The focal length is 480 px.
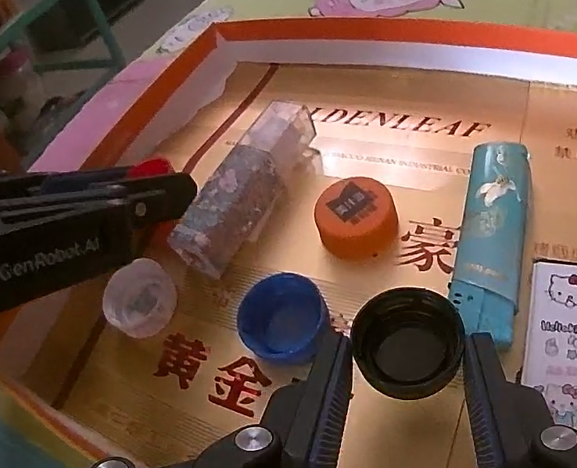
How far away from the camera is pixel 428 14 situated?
286 mm

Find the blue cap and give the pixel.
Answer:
(281,316)

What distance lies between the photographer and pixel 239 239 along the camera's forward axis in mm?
189

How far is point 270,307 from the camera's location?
16.3 centimetres

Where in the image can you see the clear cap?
(139, 297)

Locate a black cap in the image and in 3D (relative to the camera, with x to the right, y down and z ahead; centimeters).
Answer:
[409, 341], at (3.2, 3.0, 12.7)

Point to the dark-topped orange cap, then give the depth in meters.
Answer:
(356,216), 0.169 meters

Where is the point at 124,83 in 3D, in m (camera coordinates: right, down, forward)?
(-0.126, -0.107, 0.333)

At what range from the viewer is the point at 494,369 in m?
0.10

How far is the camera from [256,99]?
0.852 ft

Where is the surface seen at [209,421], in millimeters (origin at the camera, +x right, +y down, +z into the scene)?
(-30, 63, 155)

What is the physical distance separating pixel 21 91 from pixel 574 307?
205.1 cm

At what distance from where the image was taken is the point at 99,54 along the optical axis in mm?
2073

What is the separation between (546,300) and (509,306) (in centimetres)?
1.2

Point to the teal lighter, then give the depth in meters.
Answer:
(491, 234), 0.149 meters

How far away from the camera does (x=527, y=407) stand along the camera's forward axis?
81mm

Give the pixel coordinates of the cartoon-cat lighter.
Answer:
(565,340)

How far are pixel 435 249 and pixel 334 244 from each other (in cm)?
3.6

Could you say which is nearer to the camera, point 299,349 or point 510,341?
point 510,341

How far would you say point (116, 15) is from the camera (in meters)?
2.44

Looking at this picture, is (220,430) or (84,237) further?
(220,430)

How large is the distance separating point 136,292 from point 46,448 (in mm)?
78
